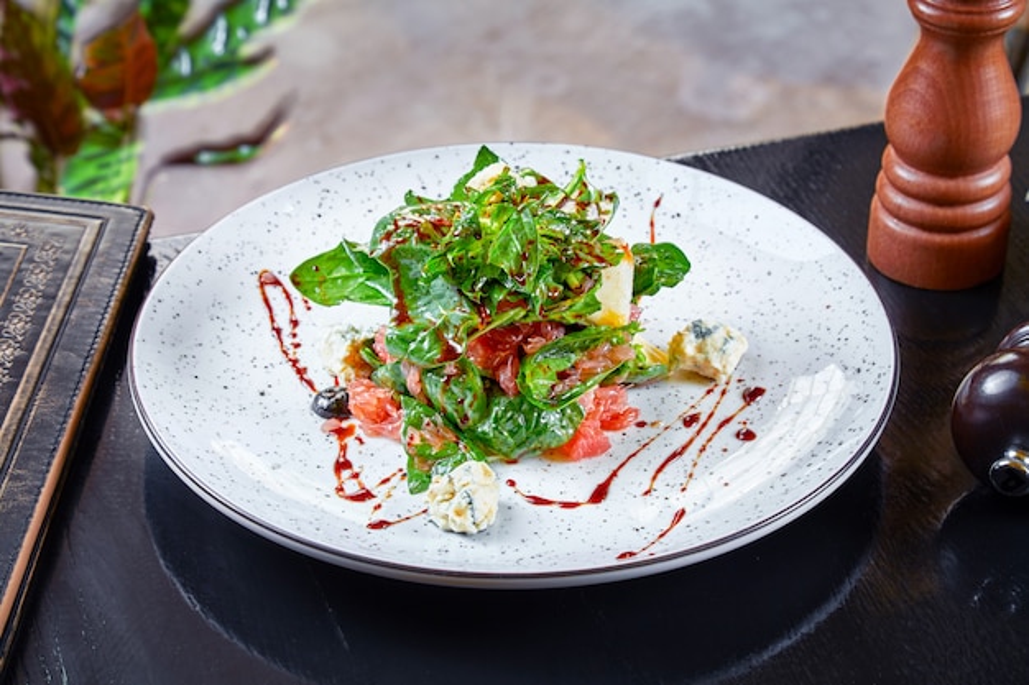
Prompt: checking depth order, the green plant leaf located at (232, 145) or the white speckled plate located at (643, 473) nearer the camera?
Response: The white speckled plate, it seems.

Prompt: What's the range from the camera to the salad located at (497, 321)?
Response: Roughly 28.3 in from the viewpoint.

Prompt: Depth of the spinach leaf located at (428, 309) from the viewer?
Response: The depth is 28.8 in.

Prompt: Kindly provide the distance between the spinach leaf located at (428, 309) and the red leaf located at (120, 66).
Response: About 17.3 in apart.

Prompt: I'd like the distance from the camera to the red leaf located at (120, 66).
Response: It's 43.5 in away.

